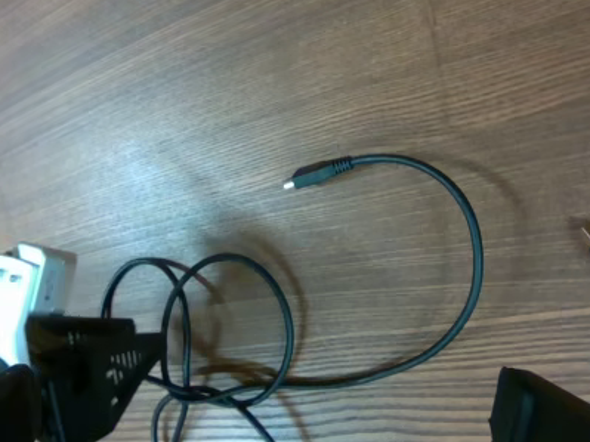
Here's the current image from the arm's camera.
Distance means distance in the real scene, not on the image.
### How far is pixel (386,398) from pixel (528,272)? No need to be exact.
13 centimeters.

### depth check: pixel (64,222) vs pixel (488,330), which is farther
Pixel (64,222).

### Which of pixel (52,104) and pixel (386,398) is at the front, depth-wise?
Pixel (386,398).

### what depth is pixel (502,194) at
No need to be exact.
30 centimeters.

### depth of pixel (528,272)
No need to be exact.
30 centimeters.

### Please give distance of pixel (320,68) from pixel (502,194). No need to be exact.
15 centimeters.

